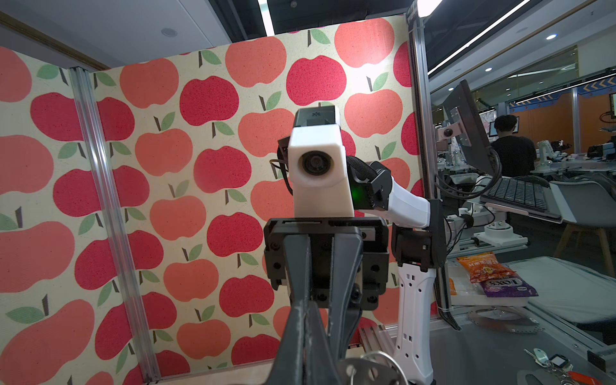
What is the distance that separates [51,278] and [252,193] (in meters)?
0.523

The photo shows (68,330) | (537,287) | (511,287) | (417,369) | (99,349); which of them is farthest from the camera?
(537,287)

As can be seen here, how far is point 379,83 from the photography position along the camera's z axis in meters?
0.684

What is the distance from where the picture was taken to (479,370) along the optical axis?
21.59 inches

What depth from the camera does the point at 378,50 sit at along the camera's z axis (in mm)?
676

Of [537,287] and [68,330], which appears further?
[537,287]

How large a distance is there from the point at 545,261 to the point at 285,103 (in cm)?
142.5

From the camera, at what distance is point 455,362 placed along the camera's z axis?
57.8 cm

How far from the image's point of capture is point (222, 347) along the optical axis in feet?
2.449

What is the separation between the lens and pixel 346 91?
683 mm

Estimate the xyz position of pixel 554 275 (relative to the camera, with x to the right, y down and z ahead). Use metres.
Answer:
(1.108, 0.357, 0.949)

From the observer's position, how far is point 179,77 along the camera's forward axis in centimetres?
67.0

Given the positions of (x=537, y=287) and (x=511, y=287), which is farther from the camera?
(x=537, y=287)

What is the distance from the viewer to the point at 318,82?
0.677 m

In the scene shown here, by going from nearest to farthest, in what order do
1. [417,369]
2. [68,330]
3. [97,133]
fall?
[417,369]
[68,330]
[97,133]

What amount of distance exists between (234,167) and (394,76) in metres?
0.578

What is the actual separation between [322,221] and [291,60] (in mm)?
626

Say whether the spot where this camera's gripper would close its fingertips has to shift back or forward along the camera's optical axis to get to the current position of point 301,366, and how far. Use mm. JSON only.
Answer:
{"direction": "back", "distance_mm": 28}

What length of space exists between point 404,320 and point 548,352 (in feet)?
1.564

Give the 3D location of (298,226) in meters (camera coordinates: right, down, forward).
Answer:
(-0.004, 0.031, 0.187)

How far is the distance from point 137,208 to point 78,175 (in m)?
0.166

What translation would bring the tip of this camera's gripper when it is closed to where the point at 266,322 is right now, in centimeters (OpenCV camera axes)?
(-12.4, 38.0, 64.6)

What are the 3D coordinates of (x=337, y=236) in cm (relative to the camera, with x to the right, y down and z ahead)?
(2.6, 3.4, 16.4)

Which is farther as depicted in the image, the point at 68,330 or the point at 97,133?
the point at 97,133

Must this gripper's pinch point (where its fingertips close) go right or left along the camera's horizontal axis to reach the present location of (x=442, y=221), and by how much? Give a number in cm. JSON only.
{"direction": "right", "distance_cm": 29.5}

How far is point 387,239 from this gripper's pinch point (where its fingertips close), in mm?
114

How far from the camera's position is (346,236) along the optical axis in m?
0.163
